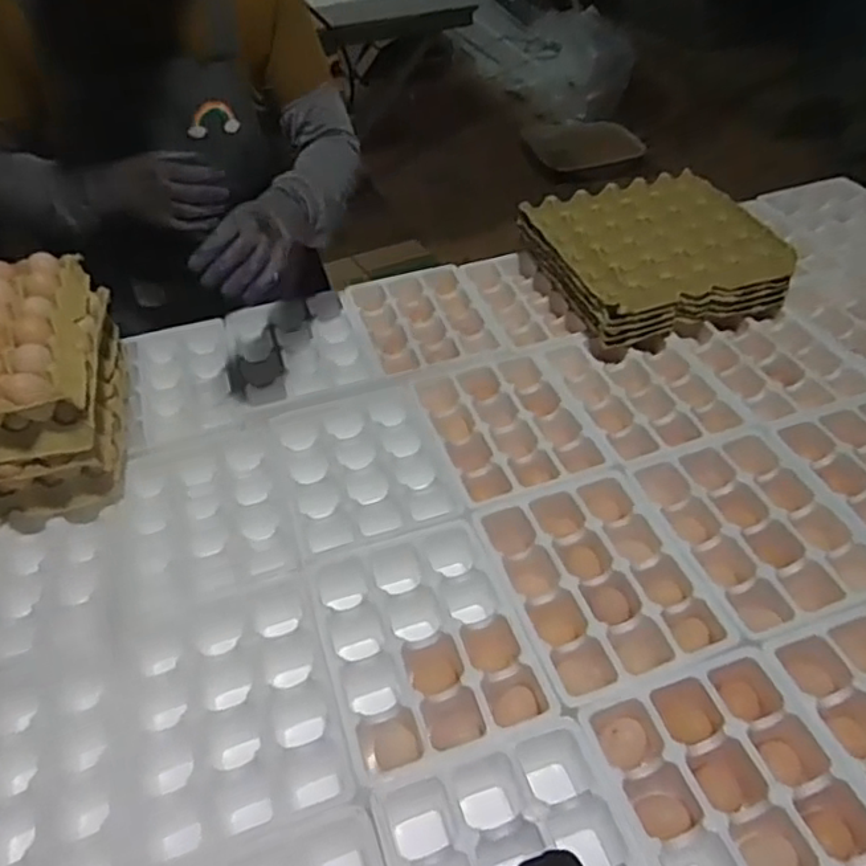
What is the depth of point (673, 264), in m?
1.048
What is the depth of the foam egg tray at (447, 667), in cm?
74.1
